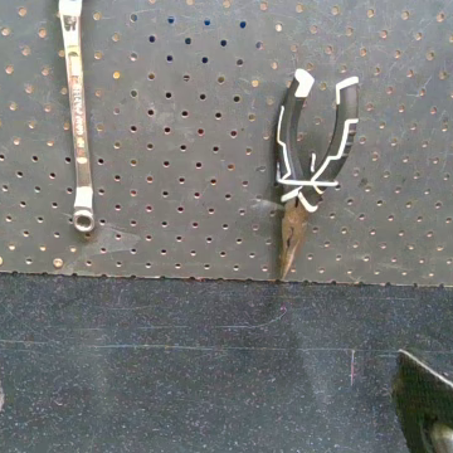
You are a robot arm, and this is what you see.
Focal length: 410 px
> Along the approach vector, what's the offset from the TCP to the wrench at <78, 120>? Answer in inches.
8.9 inches more.
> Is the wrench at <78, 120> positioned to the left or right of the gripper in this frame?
The wrench at <78, 120>? left.
